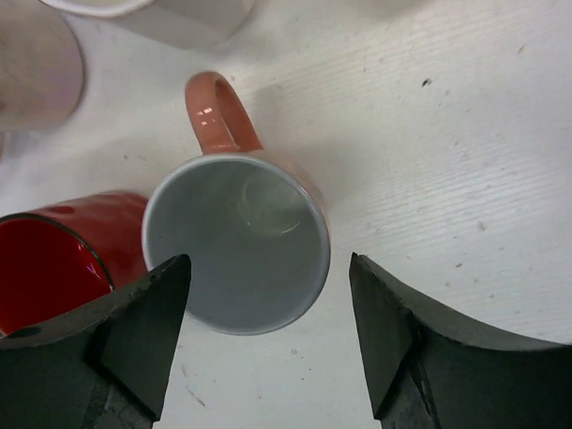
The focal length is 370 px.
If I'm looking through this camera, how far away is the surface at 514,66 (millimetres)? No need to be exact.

208 mm.

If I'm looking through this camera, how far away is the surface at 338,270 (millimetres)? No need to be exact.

256 mm.

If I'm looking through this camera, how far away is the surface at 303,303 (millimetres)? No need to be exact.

153 mm.

